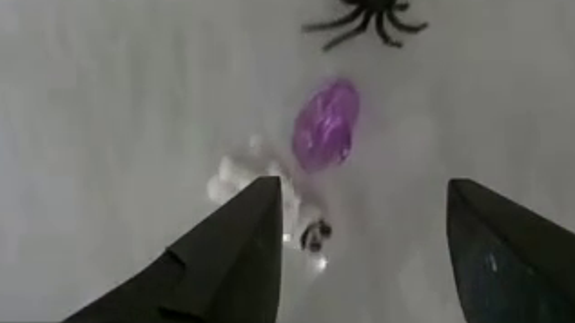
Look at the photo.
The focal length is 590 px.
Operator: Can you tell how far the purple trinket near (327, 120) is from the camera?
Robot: 150 millimetres
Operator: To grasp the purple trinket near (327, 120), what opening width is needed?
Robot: 15 millimetres
